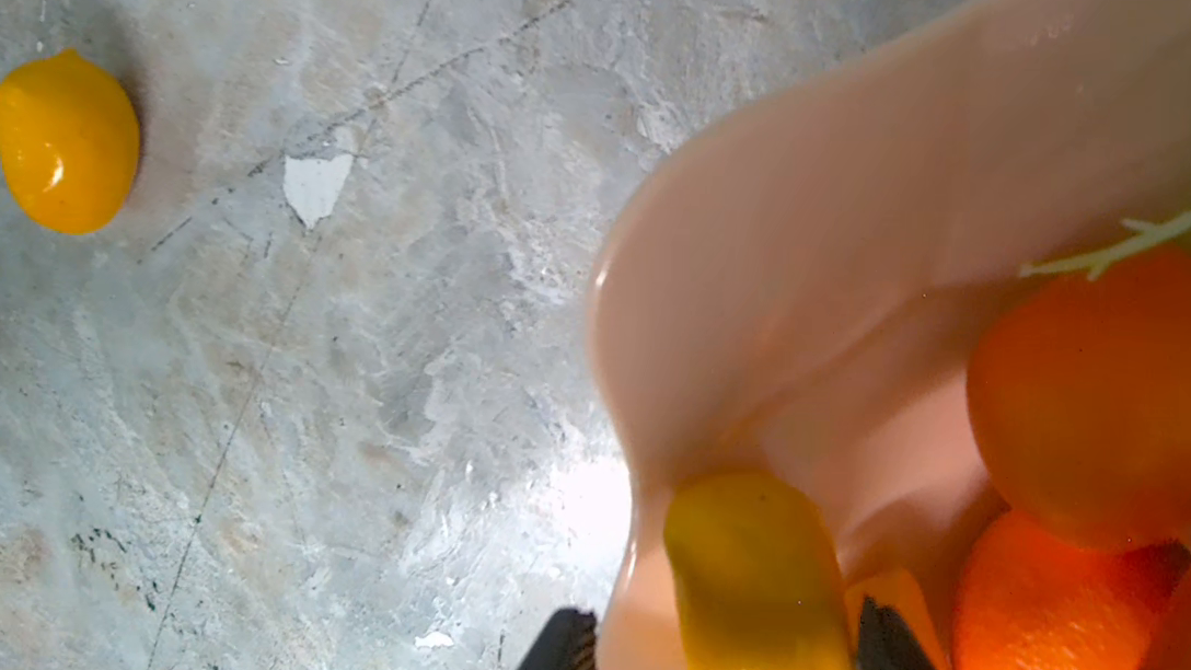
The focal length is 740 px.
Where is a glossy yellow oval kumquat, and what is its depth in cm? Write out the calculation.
Position in the image: (759, 636)
Opposite edges: (680, 632), (844, 603)
Size in the image = sqrt((844 - 680)**2 + (632 - 603)**2) = 167 px
Physical size ~ 2.2 cm
Depth = focal length * physical size / size in the image = 740 * 2.2 / 167 = 9.7 cm
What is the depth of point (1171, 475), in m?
0.09
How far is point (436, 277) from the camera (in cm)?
16.6
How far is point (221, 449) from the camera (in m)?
0.19
